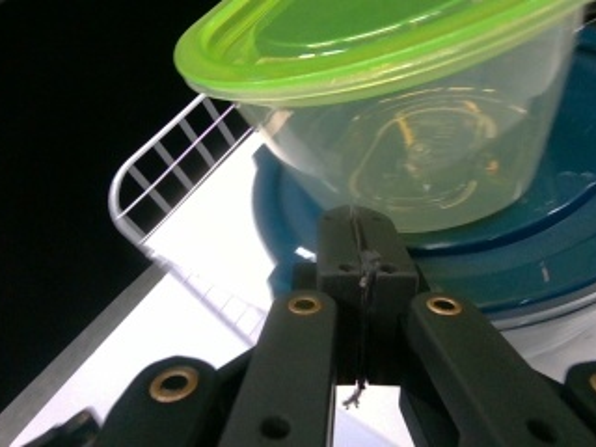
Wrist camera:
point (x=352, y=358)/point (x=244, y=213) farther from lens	point (x=244, y=213)
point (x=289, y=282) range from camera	4.1 inches
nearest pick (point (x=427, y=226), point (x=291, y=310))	point (x=291, y=310)
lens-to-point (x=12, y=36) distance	35.4 inches
